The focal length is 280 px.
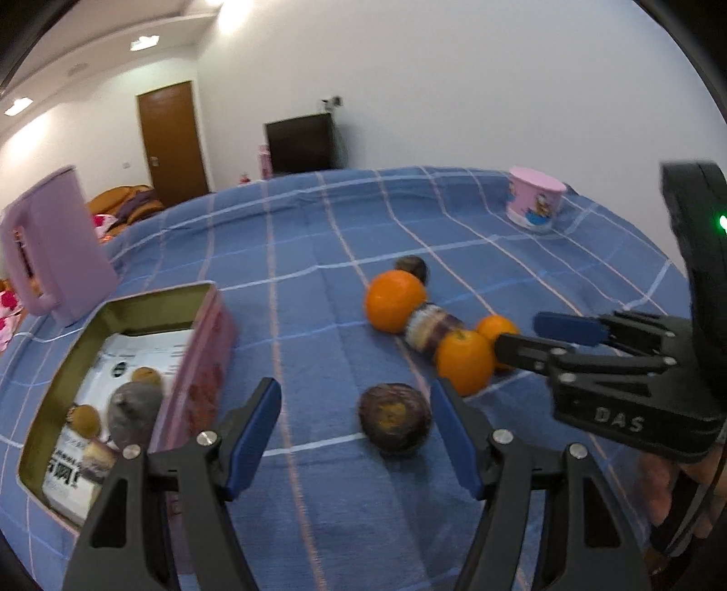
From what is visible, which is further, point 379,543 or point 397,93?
point 397,93

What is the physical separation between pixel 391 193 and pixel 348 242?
0.134 m

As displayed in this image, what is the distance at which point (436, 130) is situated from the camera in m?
1.049

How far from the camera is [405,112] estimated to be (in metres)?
1.098

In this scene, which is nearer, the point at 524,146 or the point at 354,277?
the point at 354,277

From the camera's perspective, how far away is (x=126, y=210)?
2254 millimetres

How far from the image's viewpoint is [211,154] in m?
3.245

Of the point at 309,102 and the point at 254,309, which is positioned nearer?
the point at 254,309

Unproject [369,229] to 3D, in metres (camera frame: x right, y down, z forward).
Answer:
(0.019, -0.109, 0.362)

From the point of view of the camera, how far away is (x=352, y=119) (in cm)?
136.1

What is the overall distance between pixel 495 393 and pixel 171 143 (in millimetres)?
4592

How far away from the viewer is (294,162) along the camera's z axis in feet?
5.595

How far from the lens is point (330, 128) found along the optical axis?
4.403ft

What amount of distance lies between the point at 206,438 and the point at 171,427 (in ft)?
0.208

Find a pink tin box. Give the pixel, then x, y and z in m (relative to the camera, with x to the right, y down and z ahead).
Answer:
(199, 371), at (-0.094, 0.036, 0.146)

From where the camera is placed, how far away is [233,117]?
2309mm

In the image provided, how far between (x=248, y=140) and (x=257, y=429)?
10.035 feet

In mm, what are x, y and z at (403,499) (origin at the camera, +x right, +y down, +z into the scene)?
(24, 94, 114)
